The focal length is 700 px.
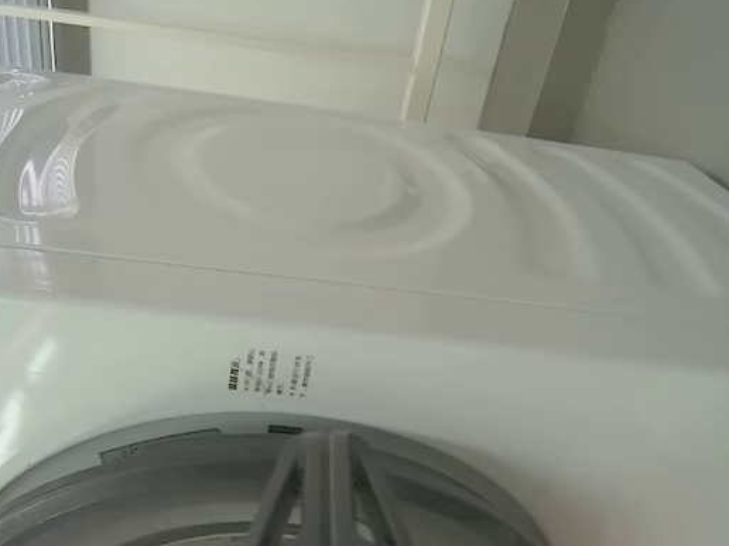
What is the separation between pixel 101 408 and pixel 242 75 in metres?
0.97

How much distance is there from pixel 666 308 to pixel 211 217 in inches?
11.87

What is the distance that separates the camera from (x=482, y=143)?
30.37 inches

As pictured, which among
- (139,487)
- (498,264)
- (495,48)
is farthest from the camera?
(495,48)

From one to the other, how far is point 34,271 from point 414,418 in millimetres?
233

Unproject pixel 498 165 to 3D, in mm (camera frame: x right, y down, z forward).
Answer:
(124, -99, 698)

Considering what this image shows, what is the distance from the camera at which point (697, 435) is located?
436 mm

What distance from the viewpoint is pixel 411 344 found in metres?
0.39

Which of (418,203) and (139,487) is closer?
(139,487)

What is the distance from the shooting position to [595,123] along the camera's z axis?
110.5 cm

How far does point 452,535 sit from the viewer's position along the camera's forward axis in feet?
1.32

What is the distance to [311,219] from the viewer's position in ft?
1.65

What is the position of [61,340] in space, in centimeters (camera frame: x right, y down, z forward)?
(-16.8, 3.6, 37.1)

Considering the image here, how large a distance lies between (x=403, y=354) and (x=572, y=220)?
0.25 m

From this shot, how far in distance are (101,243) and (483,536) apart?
0.952 ft

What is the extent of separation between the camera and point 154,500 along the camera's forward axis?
386 millimetres

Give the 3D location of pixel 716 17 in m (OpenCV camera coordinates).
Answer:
(0.389, -0.279, 0.859)

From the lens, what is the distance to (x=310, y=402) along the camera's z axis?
1.318 ft

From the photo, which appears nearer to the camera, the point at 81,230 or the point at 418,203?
the point at 81,230

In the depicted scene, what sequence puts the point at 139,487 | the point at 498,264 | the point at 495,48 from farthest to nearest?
the point at 495,48, the point at 498,264, the point at 139,487

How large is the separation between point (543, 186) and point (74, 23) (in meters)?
0.89

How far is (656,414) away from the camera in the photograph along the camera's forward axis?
0.42 metres

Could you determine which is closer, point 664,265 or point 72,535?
point 72,535
